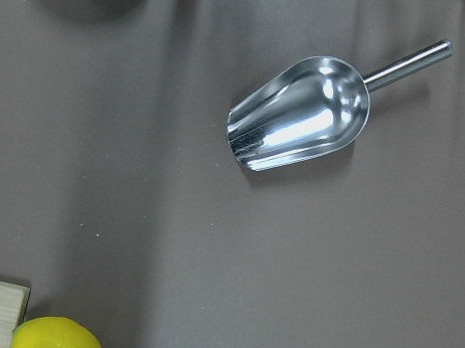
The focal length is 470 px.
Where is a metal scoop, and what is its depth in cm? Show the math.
Position in the image: (310, 112)
Edges: (314, 57), (361, 128)
Size in the image = sqrt((361 - 314)**2 + (128 - 57)**2) = 85 px
True size ~ 8.7 cm
Depth = focal length * true size / size in the image = 470 * 8.7 / 85 = 48.1 cm
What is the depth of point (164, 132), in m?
0.496
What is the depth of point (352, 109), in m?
0.477
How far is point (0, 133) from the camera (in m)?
0.485
